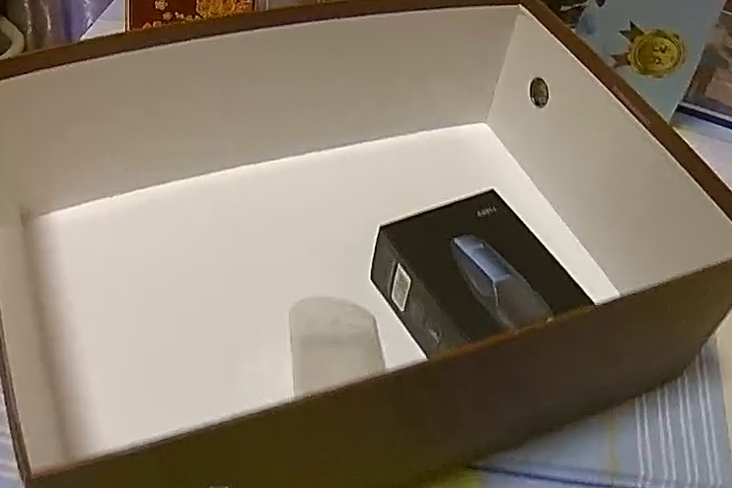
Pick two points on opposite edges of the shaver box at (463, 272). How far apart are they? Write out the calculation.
Actual span ≈ 9.4 cm
Edge pixels: (384, 299), (545, 245)
Span in pixels = √((545 − 384)² + (299 − 245)²) = 170 px
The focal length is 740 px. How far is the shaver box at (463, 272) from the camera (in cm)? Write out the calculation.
Depth = focal length × actual span / span in pixels = 740 × 9.4 / 170 = 40.9 cm
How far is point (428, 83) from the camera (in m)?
0.481
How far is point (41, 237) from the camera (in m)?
0.402
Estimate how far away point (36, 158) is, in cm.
37.7
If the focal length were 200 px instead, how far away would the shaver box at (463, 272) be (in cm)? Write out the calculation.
Depth = focal length × actual span / span in pixels = 200 × 9.4 / 170 = 11.1 cm
